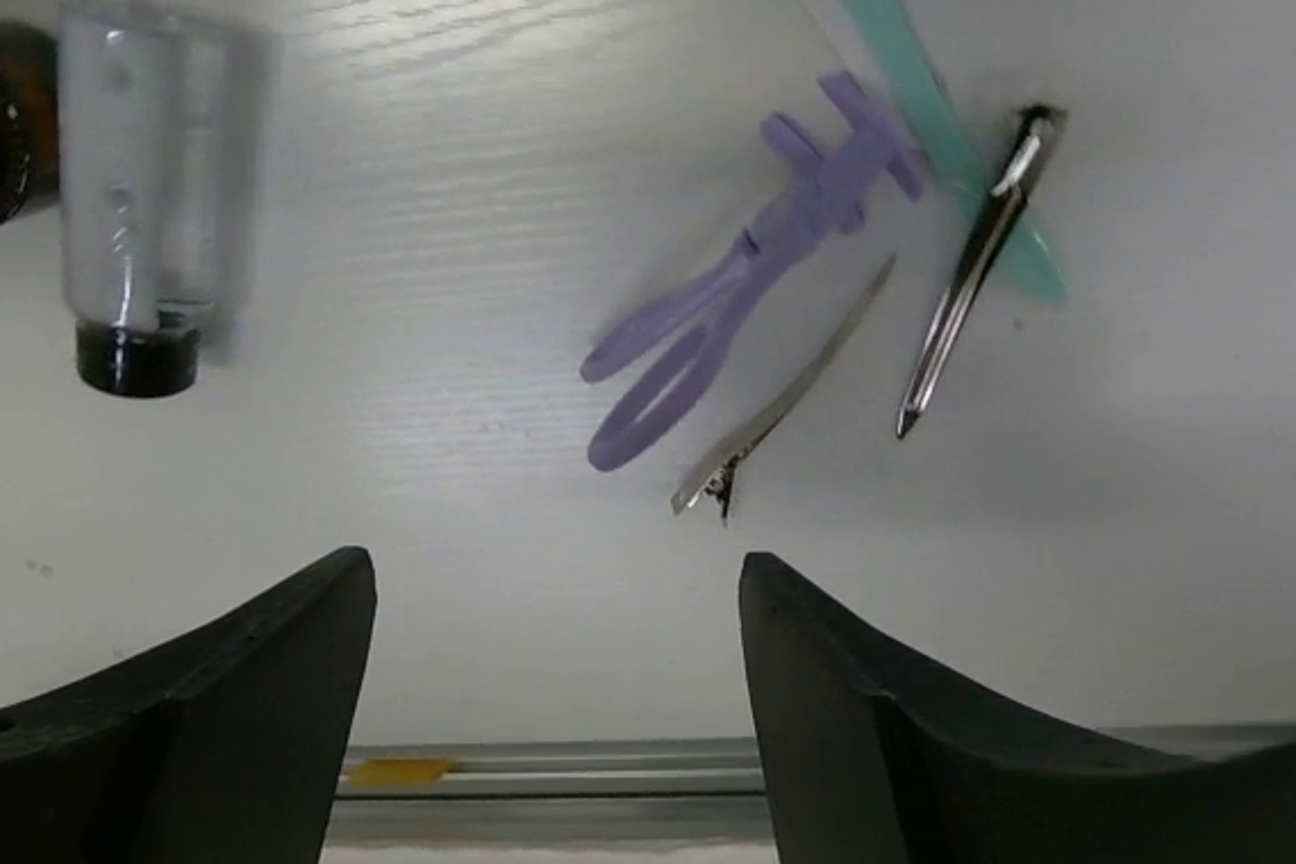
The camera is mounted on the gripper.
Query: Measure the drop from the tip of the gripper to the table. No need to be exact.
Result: I'd estimate 10 centimeters.
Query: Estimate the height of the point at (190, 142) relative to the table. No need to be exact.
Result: Its height is 2 centimeters.
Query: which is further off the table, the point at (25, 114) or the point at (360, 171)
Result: It's the point at (25, 114).
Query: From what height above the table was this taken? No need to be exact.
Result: The camera is at 22 centimeters.
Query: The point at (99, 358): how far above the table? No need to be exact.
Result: Its height is 3 centimeters.
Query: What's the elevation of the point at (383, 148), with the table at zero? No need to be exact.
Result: It's 0 centimeters up.
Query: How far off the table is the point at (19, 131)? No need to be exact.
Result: It's 3 centimeters up.
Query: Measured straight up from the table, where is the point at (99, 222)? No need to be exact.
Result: Its height is 3 centimeters.
